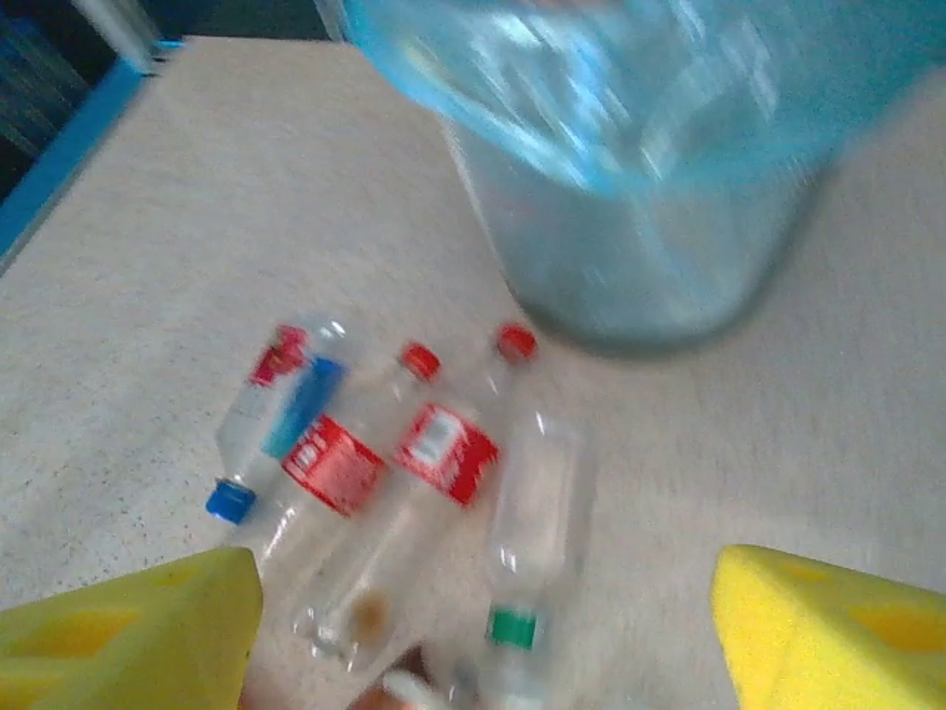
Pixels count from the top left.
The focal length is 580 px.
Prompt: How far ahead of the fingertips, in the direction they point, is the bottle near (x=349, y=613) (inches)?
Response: About 6.6 in, forward only.

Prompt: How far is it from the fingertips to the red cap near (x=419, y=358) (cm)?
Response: Approximately 33.1 cm.

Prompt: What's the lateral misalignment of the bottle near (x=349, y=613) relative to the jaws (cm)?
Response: Best guess: 7.6 cm left.

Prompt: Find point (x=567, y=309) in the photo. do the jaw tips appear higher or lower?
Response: The jaw tips are lower in the photo.

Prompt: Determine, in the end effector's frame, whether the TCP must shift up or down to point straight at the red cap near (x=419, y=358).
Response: Move down.

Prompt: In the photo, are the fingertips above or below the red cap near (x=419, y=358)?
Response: In the photo, the fingertips are below the red cap near (x=419, y=358).

